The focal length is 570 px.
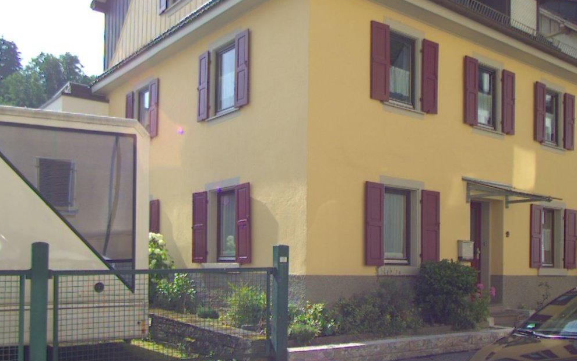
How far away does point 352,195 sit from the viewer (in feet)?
31.7

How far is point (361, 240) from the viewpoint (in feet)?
31.5

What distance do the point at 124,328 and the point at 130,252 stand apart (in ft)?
3.18

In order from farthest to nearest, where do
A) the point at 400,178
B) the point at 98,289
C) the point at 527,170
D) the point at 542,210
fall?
the point at 542,210 > the point at 527,170 > the point at 400,178 > the point at 98,289

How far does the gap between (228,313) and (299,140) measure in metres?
2.80

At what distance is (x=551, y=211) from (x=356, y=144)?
6849mm

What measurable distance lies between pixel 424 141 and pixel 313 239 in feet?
10.8

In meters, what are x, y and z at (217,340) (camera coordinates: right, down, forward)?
(-0.96, 2.07, 7.54)

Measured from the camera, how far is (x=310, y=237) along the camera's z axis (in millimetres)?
8999

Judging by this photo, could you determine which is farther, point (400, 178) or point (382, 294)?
point (400, 178)

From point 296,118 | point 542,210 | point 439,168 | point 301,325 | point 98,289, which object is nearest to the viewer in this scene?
point 98,289

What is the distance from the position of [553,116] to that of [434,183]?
498 centimetres

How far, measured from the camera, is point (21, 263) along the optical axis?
6.75 m

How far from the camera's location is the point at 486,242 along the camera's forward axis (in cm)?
1258

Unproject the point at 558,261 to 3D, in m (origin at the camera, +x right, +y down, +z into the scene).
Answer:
(6.43, 1.88, 13.93)

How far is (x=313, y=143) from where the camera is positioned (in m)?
9.20

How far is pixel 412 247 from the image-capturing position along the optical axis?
10.6 metres

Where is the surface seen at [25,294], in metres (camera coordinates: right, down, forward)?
(-2.73, 1.13, 5.75)

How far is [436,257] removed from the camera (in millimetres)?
10105

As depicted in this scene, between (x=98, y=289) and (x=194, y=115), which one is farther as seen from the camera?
(x=194, y=115)

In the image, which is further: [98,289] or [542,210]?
[542,210]

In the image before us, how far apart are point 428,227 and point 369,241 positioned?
5.43 ft

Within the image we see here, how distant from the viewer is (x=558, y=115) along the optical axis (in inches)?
564
